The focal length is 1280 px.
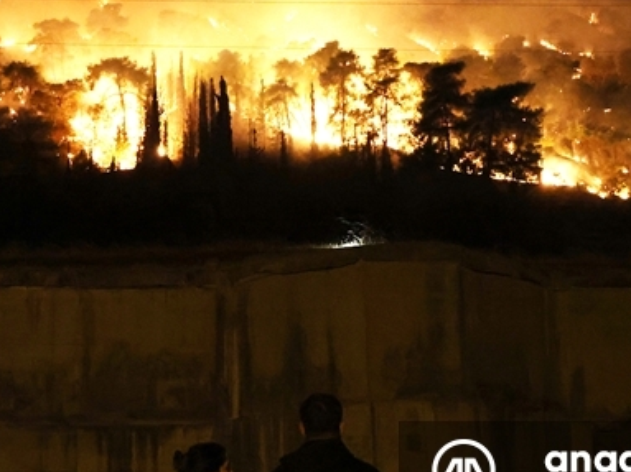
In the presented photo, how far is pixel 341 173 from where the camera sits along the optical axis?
155 feet

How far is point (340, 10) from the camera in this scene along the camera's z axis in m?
76.9

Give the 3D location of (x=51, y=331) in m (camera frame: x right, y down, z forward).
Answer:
(-3.09, 1.12, 14.83)

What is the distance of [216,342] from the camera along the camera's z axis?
14853 millimetres

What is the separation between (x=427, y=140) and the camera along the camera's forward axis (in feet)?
157

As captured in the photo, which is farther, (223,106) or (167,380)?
(223,106)

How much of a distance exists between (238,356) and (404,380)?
202 cm

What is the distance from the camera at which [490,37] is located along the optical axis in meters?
77.0

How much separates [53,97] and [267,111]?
34.9 ft

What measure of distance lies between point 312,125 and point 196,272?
1839 inches

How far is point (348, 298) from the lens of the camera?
1429 cm

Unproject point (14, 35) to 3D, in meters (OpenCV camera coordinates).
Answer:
(-18.18, -12.10, 77.05)

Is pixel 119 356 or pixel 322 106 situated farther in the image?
pixel 322 106

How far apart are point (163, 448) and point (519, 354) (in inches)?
167

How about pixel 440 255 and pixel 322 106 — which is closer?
pixel 440 255

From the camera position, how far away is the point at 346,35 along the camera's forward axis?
7470 centimetres

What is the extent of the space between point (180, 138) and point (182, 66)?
9.63m

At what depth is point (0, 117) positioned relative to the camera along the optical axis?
57661 millimetres

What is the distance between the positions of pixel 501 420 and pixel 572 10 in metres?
64.3

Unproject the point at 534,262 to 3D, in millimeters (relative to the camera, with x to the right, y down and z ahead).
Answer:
(2687, 329, 15770)

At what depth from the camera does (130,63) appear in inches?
2740
